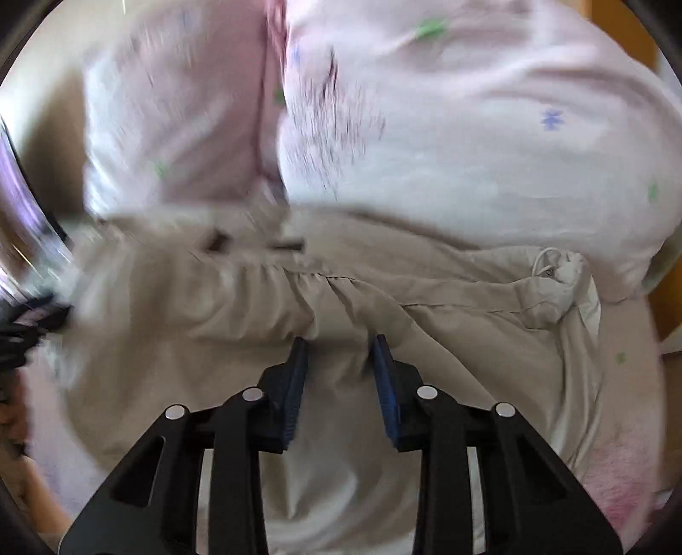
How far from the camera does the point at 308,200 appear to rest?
286mm

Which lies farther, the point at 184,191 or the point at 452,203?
the point at 184,191

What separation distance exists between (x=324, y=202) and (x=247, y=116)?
0.508 ft

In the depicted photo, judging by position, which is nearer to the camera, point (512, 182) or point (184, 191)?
point (512, 182)

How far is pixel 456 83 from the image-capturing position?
0.154 metres

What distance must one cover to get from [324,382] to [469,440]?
7.1 cm

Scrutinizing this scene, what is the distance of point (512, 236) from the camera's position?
20.9 centimetres

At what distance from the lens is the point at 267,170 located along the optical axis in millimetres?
322

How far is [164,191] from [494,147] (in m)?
0.382

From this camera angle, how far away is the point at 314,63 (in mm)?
193

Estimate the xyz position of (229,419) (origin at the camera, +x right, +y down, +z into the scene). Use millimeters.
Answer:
(-32, 41, 64)

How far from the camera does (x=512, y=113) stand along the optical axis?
0.145m

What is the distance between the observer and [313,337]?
12.2 centimetres

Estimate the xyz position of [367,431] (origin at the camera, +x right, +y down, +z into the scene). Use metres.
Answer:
(0.012, 0.068, 0.102)

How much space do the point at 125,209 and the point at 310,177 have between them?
0.311 meters

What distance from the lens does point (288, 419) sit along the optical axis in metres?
0.073
